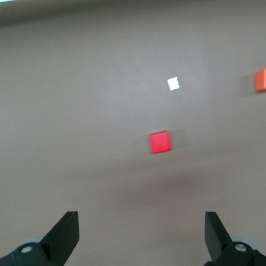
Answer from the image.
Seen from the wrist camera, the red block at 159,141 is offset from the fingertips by 2 centimetres to the right.
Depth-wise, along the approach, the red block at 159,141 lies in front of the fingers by 38 centimetres.
